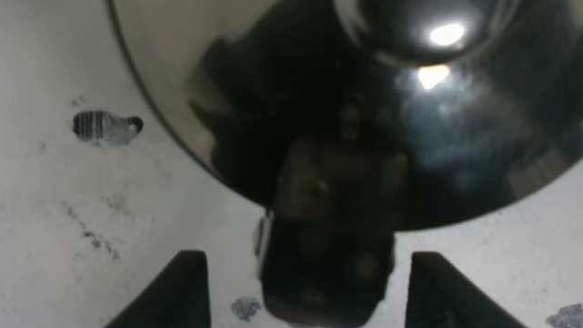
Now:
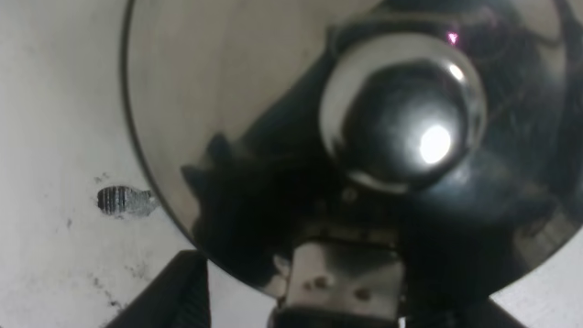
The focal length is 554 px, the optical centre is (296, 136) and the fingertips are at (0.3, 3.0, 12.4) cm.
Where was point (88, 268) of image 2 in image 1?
[62, 197]
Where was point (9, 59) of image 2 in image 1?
out of view
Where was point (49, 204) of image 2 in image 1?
[26, 129]
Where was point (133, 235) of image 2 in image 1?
[110, 164]
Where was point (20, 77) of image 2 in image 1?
out of view
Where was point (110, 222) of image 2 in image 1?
[86, 149]
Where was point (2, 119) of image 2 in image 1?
out of view
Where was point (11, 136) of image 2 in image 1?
out of view
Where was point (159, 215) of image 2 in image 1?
[140, 144]
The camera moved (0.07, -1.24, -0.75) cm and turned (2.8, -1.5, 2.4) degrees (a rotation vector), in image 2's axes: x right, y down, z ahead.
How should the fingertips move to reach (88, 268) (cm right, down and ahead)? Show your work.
In image 1: (62, 197)
Lens distortion: small
Without the rotation = (62, 197) rotated by (-2.8, 1.5, -2.4) degrees = (81, 233)
Parallax in y = 233 - 268 = -35 px
Pixels from centre = 233 - 136 = 97 px
Depth = (focal length * move down - pixels from centre * move ahead) / parallax = (554 * (-1.24) - 97 * (-0.75)) / (-35) = (-686.96 - (-72.75)) / (-35) = -614.21 / (-35) = 17.5 cm
Right of the camera = (x - centre x) * depth / focal length = (88 - 296) * 17.5 / 554 = -6.6 cm
Down from the camera = (y - centre y) * depth / focal length = (268 - 136) * 17.5 / 554 = 4.2 cm
Offset = (right, down, depth) - fingertips = (-6.6, 4.2, 17.5) - (0.3, 3.0, 12.4) = (-6.9, 1.2, 5.1) cm
Between the fingers? no
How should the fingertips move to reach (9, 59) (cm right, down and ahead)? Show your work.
In image 1: out of view, so can't triangulate
Depth ~ 17.0 cm
Right of the camera = (x - centre x) * depth / focal length = (9 - 296) * 17.0 / 554 = -8.8 cm
Down from the camera = (y - centre y) * depth / focal length = (59 - 136) * 17.0 / 554 = -2.4 cm
Offset = (right, down, depth) - fingertips = (-8.8, -2.4, 17.0) - (0.3, 3.0, 12.4) = (-9.1, -5.4, 4.6) cm
Between the fingers? no
